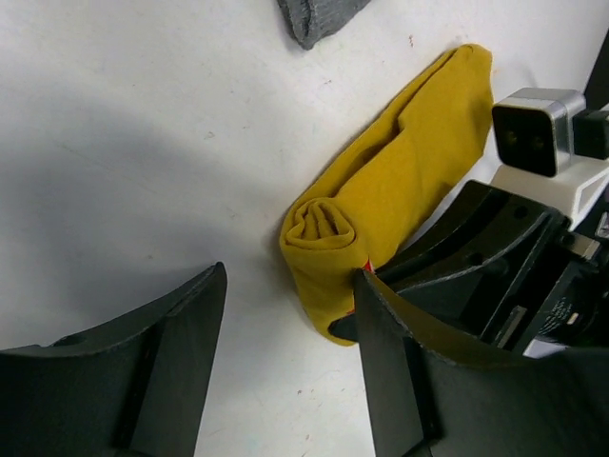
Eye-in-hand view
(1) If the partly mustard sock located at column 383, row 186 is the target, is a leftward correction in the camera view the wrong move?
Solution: yes
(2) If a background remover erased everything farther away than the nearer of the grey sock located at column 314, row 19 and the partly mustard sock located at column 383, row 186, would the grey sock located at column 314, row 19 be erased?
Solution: no
